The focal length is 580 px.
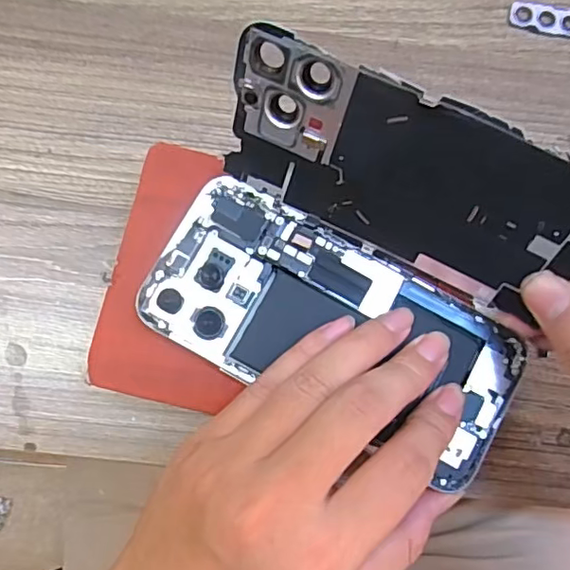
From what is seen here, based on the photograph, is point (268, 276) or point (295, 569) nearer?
point (295, 569)

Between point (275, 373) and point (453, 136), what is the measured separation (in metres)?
0.11

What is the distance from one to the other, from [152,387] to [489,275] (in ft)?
0.49

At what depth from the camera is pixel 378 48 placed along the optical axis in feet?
1.08

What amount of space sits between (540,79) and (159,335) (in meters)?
0.26

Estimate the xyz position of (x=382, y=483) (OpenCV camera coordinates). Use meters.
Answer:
(0.034, 0.069, 0.199)

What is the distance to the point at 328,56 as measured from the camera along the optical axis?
0.21 meters

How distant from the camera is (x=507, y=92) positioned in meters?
0.33

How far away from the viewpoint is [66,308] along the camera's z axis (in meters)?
0.29

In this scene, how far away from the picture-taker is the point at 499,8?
0.34 meters

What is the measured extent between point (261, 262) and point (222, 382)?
0.06 m

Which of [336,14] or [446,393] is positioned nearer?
[446,393]

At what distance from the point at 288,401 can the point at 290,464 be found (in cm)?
2.6

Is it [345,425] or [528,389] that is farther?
[528,389]

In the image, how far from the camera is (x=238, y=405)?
0.23 m

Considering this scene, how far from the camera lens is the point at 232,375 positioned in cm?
24.5

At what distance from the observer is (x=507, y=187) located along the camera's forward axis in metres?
0.21

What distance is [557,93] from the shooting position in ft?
1.09

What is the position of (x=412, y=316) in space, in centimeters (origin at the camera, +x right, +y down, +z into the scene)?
(5.5, 1.4, 24.7)

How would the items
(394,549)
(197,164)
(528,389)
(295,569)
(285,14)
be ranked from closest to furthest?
1. (295,569)
2. (394,549)
3. (197,164)
4. (528,389)
5. (285,14)

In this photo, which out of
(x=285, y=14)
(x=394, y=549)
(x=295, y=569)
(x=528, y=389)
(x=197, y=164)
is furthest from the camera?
(x=285, y=14)

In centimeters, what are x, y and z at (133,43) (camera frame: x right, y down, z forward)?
(-8.3, -13.3, 32.2)
